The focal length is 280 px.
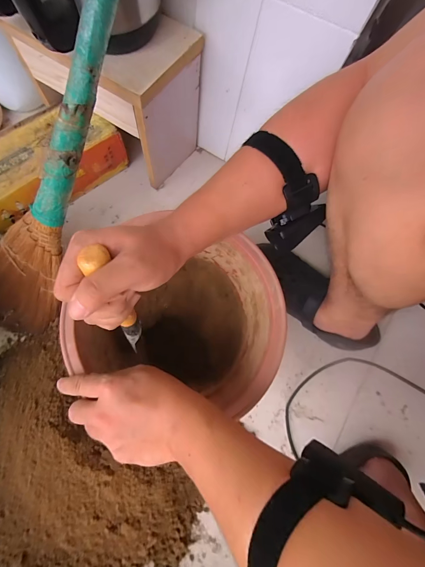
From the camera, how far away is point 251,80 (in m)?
0.411

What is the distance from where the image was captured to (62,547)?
41.7 cm

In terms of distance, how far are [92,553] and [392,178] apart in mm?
569

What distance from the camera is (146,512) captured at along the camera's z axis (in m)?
0.425

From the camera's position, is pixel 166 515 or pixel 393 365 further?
pixel 393 365

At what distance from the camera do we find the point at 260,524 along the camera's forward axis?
0.197m

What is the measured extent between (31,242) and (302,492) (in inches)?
17.67

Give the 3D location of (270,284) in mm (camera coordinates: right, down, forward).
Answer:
(72, -5, 374)

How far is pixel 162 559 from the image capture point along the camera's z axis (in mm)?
454

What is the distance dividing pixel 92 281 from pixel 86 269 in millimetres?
13

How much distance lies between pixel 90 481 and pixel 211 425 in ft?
0.774

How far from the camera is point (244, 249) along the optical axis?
0.383m

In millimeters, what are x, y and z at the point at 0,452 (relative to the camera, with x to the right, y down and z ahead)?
(-296, 227, 393)

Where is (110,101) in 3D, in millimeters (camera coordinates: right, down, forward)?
(-166, -296, 393)

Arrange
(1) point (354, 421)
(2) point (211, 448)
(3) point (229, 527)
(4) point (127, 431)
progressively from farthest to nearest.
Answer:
(1) point (354, 421) > (4) point (127, 431) > (2) point (211, 448) > (3) point (229, 527)

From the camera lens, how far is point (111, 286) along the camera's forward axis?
18.8 cm

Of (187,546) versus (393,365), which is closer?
(187,546)

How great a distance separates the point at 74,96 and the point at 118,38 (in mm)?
129

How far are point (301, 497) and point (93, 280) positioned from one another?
191 millimetres

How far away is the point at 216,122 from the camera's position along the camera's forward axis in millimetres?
516

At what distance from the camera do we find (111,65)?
1.114 feet

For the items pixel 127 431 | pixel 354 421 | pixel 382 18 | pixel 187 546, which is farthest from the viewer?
pixel 354 421

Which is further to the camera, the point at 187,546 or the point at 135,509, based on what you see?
the point at 187,546
